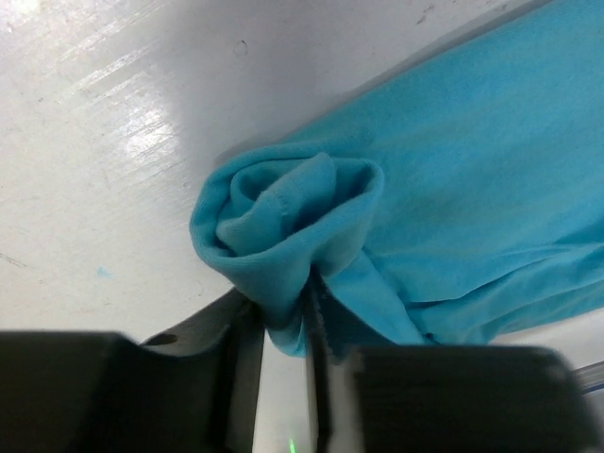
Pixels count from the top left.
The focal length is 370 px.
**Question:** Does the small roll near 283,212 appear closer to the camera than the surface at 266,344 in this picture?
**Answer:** yes

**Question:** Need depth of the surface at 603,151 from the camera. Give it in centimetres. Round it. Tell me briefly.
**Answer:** Roughly 14 cm from the viewpoint.

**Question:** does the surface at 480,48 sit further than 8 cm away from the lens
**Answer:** yes

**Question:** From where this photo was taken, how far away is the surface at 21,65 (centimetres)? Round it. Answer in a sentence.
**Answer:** It's about 9 cm away.

